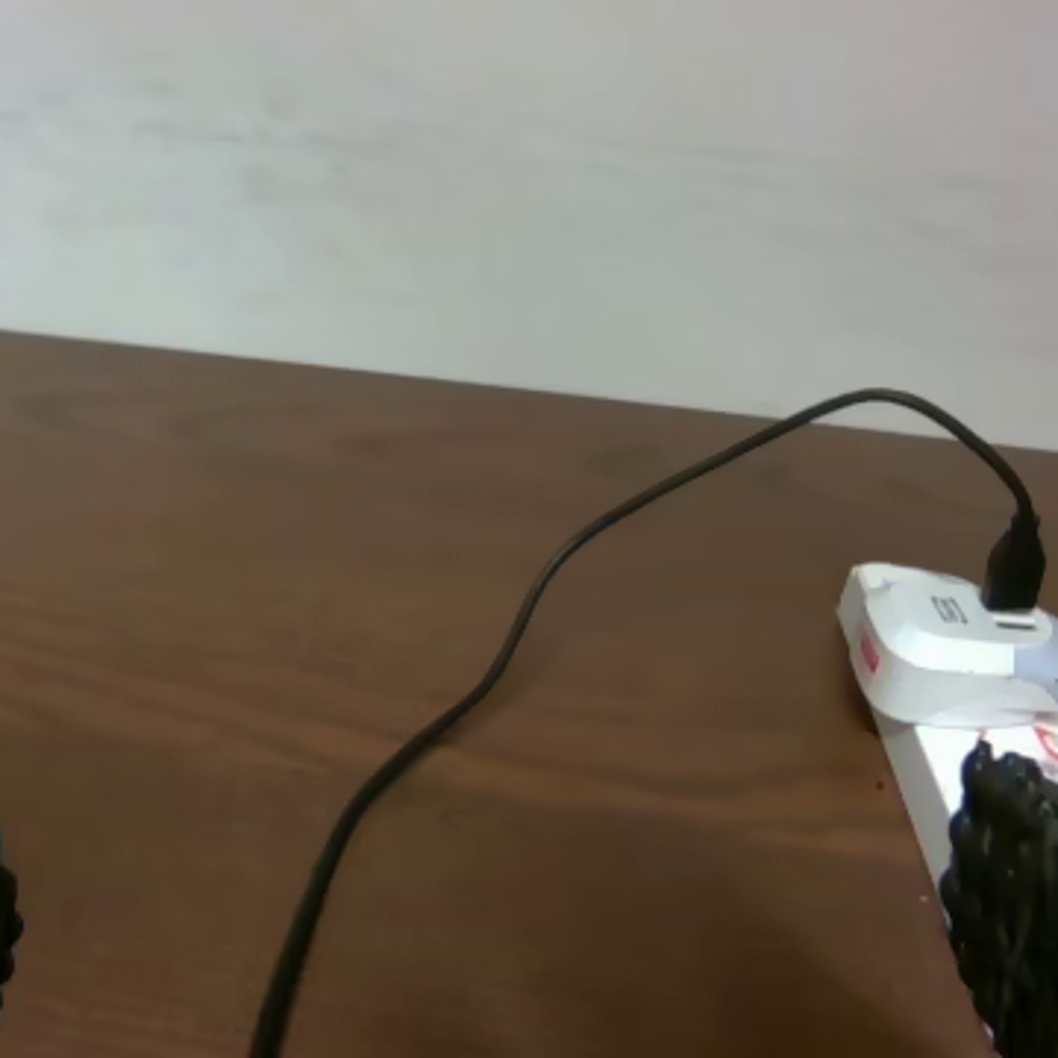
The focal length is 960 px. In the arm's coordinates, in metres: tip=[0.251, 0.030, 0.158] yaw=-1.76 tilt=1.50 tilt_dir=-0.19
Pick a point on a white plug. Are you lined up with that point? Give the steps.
White plug: at (959, 665)
Going straight down, the gripper lands: below the image
Gap right in the image ≈ 0.167 m
Gap up in the image ≈ 0.186 m
Image right, in the arm's axes = (cos(yaw), sin(yaw)) = (cos(-1.76), sin(-1.76)) = (-0.188, -0.982)
Image up, in the arm's axes = (-sin(yaw), cos(yaw)) = (0.982, -0.188)
Move = gap right × image right + gap up × image up = 0.167 × (-0.188, -0.982) + 0.186 × (0.982, -0.188) = (0.151, -0.199) m
Goal = tip + move = (0.251, 0.030) + (0.151, -0.199) = (0.402, -0.169) m
Distance to move = √(0.151² + (-0.199)²) = 0.250 m
Lined up (within 0.02 m)? 0.250 ≥ 0.02, so no
